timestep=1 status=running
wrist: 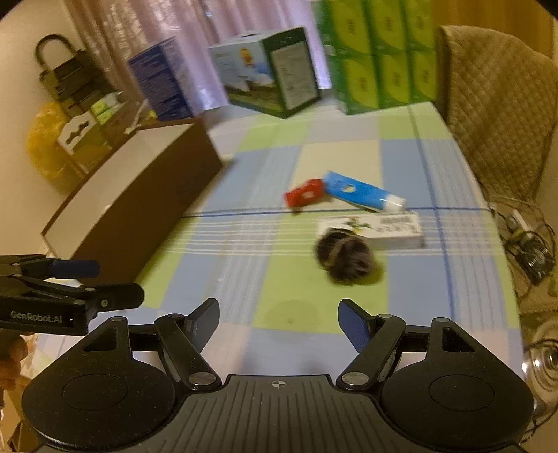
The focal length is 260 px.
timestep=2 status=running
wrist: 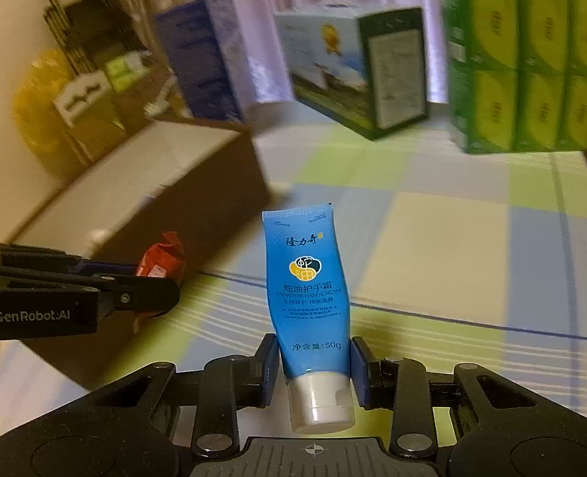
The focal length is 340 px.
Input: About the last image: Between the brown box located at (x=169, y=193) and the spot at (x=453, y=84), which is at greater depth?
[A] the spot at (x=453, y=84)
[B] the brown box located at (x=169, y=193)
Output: A
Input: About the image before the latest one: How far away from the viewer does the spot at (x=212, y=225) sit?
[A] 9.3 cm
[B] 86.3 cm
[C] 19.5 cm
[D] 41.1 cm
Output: D
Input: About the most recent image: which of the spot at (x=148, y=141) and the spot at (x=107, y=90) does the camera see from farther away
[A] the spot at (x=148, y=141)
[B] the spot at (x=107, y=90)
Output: B
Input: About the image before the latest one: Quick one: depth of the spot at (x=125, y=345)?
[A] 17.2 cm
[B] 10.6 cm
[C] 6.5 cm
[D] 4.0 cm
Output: C
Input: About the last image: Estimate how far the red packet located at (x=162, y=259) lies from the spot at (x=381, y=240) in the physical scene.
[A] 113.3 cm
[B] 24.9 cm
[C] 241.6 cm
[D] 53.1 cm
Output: B
